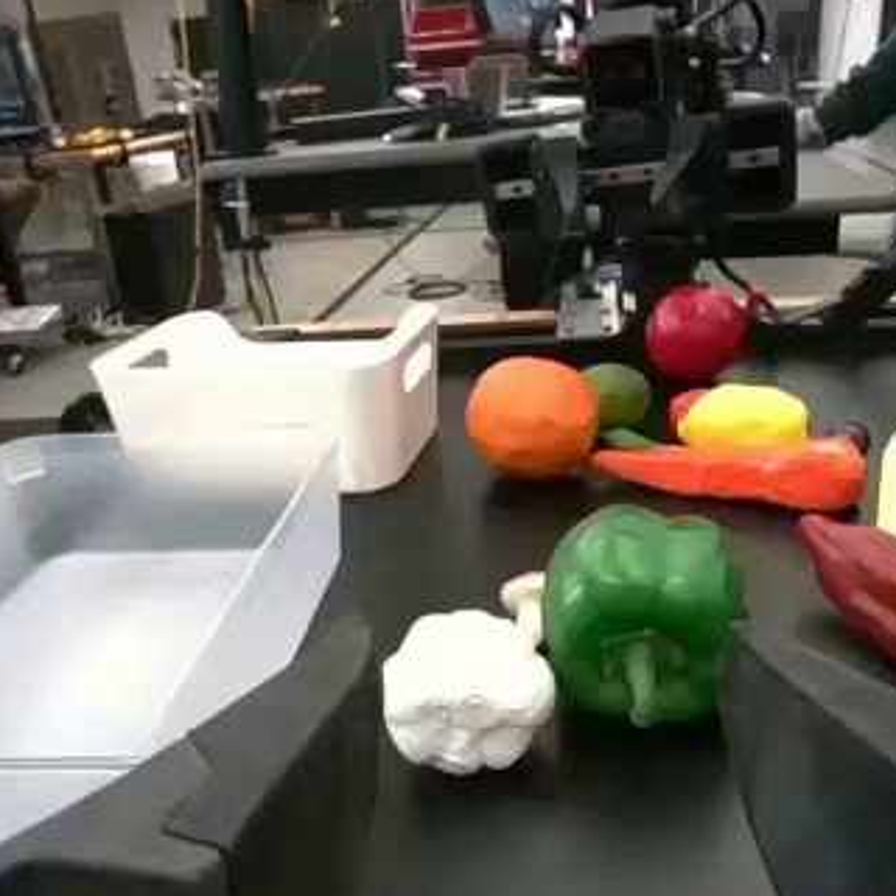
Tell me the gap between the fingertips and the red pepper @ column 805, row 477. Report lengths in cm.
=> Approx. 39.0 centimetres
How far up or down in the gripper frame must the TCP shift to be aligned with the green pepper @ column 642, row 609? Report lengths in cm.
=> 8.2 centimetres down
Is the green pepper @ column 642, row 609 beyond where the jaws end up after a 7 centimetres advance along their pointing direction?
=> Yes
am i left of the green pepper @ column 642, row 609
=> Yes
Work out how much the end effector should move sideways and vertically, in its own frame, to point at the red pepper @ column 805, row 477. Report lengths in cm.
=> 15.9 centimetres right; 9.1 centimetres down
